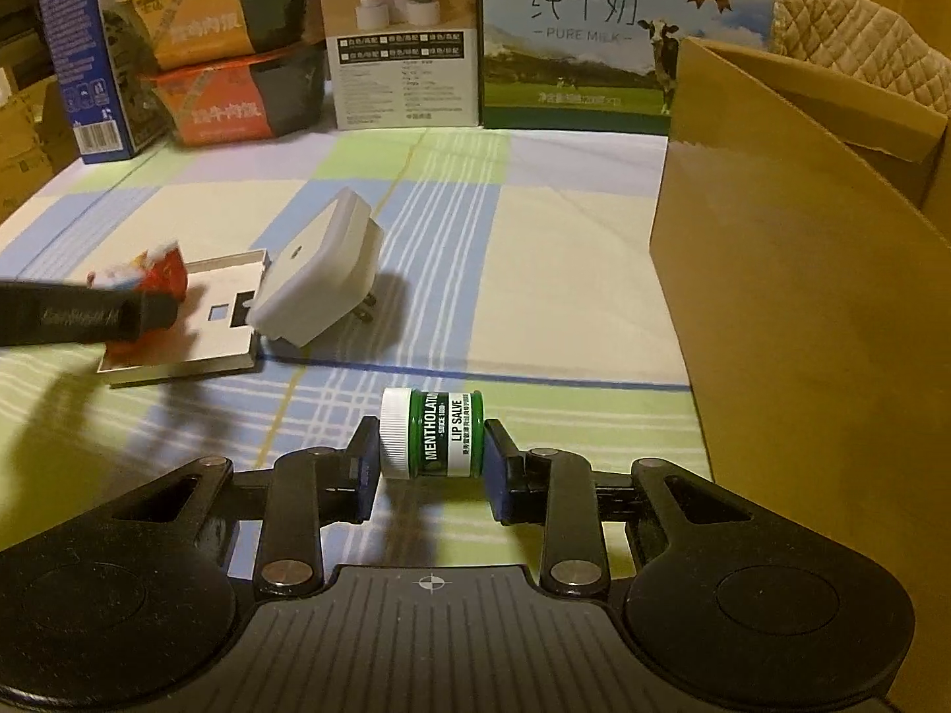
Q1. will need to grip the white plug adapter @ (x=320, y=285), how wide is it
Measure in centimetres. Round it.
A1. roughly 7 cm

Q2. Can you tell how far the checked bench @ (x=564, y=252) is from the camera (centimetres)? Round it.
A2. That's 27 cm.

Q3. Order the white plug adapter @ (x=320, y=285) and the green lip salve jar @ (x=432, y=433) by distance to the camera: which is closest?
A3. Going with the green lip salve jar.

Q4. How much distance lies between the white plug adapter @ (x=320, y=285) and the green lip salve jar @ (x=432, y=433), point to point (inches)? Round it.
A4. It's about 3 in.

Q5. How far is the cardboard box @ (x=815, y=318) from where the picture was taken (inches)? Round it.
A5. The depth is 4 in.

